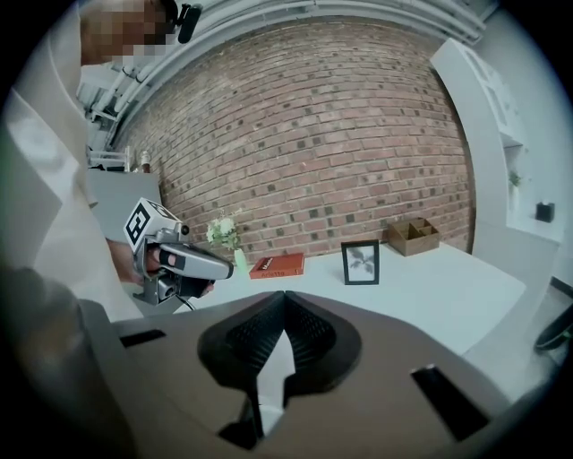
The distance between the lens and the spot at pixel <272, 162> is 656mm.
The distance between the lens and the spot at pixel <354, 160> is 593mm.
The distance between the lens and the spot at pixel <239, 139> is 654mm.
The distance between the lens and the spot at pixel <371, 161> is 579mm.
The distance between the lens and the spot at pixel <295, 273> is 567mm.
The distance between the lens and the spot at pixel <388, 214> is 613mm.
